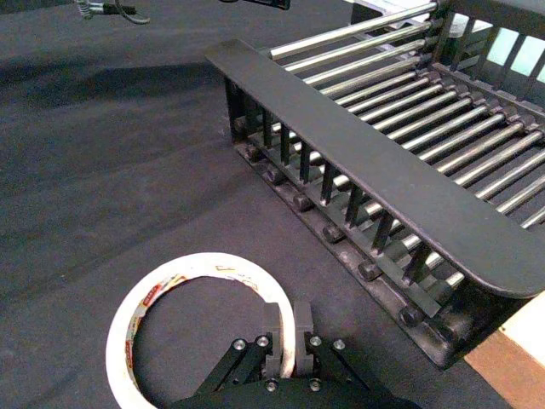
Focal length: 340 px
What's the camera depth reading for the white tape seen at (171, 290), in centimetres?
19.6 cm

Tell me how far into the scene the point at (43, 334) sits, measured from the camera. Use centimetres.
18.0 cm

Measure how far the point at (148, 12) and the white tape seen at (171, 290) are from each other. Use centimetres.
52.8 cm

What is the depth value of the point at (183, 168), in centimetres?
27.1 cm

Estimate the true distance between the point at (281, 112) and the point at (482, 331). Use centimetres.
12.8 cm

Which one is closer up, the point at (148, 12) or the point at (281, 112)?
The point at (281, 112)

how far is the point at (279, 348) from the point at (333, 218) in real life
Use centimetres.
8.3 cm

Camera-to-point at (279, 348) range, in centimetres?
15.4 cm

